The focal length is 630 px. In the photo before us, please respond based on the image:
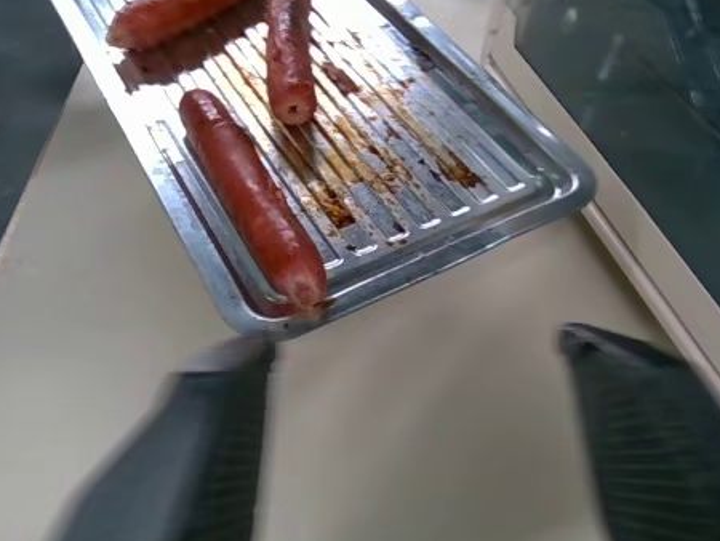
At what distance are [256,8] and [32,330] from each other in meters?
0.176

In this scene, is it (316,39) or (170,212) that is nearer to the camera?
(170,212)

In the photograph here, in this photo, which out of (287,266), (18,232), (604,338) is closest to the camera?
(604,338)

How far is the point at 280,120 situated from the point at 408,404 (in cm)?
12.2

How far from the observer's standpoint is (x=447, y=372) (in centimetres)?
23.1

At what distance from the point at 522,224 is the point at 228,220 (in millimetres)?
99

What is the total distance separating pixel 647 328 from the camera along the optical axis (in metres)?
0.257

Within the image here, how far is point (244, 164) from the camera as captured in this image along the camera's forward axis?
8.47 inches

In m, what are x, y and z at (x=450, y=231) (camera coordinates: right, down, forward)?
(0.031, -0.013, 0.212)

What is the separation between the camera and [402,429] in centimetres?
21.1

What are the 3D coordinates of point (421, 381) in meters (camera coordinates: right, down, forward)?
(0.022, 0.040, 0.226)

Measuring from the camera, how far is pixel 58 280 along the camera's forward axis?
9.92 inches

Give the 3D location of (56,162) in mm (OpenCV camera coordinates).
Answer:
(-139, -49, 298)

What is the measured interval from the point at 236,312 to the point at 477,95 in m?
0.143

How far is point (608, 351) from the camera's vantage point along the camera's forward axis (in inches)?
3.33

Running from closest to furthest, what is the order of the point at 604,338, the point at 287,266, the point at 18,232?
the point at 604,338, the point at 287,266, the point at 18,232

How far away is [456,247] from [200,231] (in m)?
0.083

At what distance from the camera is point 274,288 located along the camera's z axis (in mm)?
187

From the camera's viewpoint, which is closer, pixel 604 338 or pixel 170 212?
pixel 604 338

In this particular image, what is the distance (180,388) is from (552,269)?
0.230m

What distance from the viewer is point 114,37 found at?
0.273m

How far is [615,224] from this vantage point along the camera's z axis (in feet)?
0.869

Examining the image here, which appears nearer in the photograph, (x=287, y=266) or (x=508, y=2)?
(x=287, y=266)
